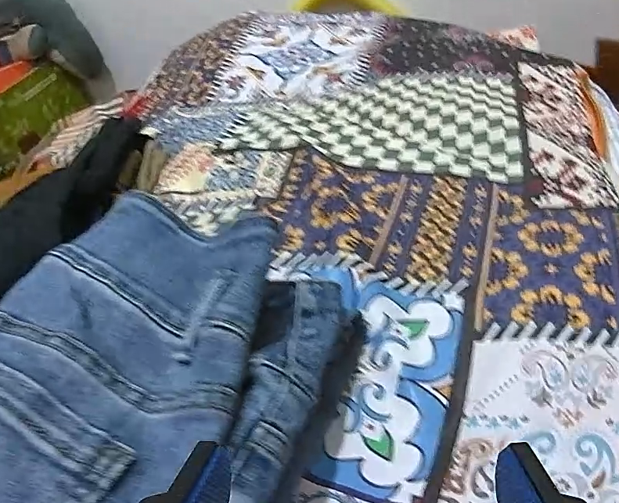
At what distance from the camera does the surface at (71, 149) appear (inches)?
38.7 inches.
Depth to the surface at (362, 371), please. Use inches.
Looks like 9.6 inches.
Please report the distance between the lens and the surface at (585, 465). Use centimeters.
The camera is 17.4 centimeters from the surface at (585, 465).
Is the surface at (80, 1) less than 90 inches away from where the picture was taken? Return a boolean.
True
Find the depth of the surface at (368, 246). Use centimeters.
Looks like 32.1 centimeters.
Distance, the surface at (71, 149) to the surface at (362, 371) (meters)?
That's roughly 0.979 meters.
